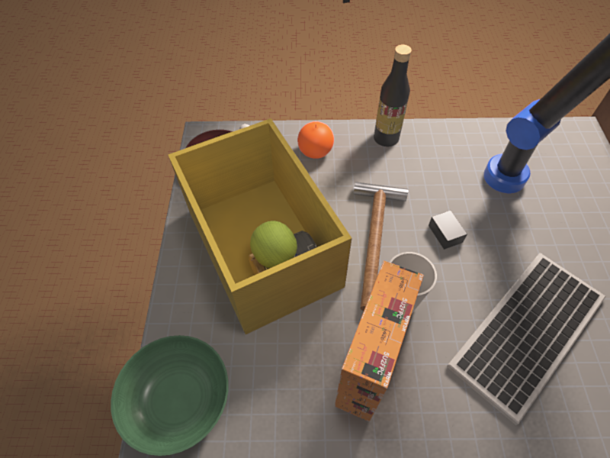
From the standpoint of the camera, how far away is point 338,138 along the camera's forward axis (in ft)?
3.47

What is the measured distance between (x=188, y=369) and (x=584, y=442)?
2.067 feet

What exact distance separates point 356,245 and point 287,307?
7.77 inches

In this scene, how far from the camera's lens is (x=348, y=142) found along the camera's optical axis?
105.0 cm

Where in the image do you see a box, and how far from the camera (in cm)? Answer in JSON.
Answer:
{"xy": [377, 340], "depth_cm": 58.2}

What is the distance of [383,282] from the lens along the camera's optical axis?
2.063 feet

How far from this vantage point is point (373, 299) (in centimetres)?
61.4

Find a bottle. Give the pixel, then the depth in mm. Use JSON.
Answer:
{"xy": [393, 100], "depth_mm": 931}

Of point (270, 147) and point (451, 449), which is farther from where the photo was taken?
point (270, 147)

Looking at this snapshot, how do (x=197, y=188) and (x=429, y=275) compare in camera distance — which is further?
(x=197, y=188)

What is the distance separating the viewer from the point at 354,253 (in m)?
0.88

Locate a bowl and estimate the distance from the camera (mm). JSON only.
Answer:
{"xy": [169, 395], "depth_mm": 735}

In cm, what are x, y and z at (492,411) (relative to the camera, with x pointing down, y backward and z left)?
(28.8, -72.1, -29.7)

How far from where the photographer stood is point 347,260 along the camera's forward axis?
75.9 cm

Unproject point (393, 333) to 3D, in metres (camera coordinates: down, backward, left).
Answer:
(0.135, -0.587, -0.115)

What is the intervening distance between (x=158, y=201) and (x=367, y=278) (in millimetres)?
1431

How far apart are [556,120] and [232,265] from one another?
0.64m

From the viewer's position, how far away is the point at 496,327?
0.78 metres

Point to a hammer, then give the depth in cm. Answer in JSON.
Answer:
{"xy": [375, 230], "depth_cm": 88.4}

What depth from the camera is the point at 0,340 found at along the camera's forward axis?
1668mm

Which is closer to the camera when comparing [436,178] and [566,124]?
[436,178]
